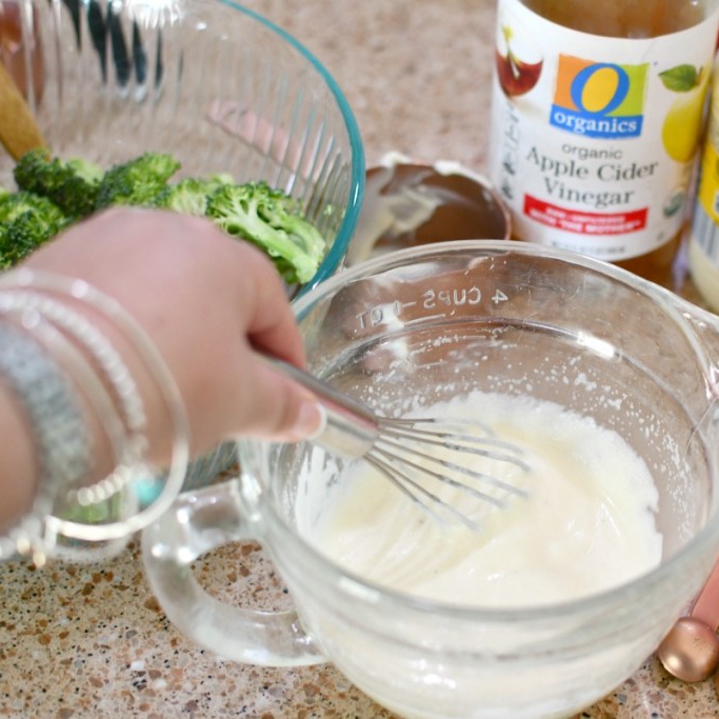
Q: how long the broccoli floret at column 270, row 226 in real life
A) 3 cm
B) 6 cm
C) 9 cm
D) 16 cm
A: B) 6 cm
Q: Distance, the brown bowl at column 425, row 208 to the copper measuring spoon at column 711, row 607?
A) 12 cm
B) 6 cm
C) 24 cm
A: C) 24 cm
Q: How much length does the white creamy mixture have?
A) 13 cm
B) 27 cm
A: A) 13 cm
